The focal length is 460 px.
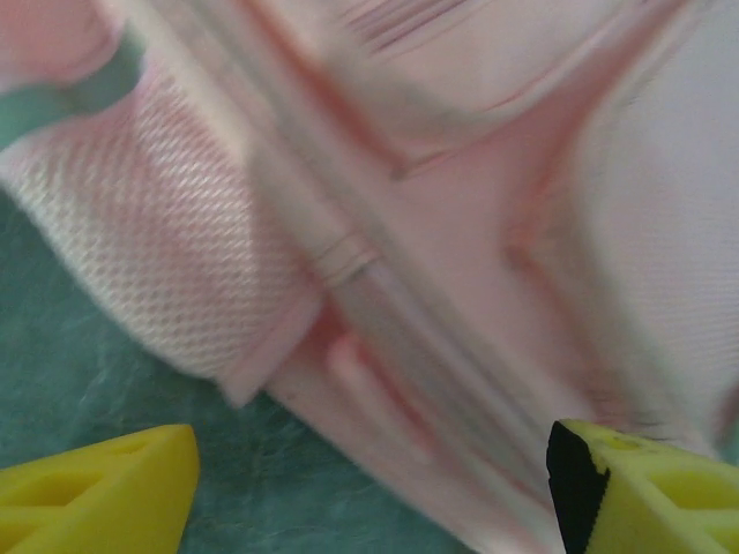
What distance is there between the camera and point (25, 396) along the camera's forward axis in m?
0.13

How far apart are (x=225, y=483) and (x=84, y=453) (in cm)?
7.6

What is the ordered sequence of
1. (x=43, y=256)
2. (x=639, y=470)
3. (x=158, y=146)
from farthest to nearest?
1. (x=43, y=256)
2. (x=158, y=146)
3. (x=639, y=470)

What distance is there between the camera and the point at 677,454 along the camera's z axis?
0.239 ft

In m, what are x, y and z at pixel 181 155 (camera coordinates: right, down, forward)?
(-0.045, -0.031, 0.113)

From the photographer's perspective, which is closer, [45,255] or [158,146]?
[158,146]

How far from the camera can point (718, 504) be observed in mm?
66

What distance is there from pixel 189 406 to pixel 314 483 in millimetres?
50

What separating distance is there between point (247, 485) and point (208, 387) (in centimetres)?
3.5

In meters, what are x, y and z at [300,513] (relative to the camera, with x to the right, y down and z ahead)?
(-0.021, 0.080, 0.153)

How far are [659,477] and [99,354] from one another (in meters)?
0.14

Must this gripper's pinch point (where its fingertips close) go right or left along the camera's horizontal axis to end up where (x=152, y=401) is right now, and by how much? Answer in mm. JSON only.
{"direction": "left", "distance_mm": 68}

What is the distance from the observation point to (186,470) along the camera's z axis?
3.61 inches

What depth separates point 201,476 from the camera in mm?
144

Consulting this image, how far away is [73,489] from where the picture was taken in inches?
2.90

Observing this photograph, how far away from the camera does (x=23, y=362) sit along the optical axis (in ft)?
0.43

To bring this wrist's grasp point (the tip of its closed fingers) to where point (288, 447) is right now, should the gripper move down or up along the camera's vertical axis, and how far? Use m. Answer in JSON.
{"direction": "down", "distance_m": 0.023}

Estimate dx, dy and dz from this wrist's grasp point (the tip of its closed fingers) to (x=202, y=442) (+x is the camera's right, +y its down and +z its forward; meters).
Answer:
(-0.053, 0.018, 0.052)

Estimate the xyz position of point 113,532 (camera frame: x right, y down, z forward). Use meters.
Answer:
(-0.038, 0.039, 0.068)

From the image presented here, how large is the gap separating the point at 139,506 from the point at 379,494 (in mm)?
107

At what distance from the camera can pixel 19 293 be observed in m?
0.13

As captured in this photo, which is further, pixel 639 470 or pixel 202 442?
pixel 202 442

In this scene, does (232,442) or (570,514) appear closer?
(570,514)

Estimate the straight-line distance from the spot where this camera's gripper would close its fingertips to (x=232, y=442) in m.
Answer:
0.07

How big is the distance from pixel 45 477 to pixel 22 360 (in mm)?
76

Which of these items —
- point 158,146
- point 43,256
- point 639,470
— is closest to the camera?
point 639,470

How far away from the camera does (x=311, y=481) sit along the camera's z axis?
0.16 m
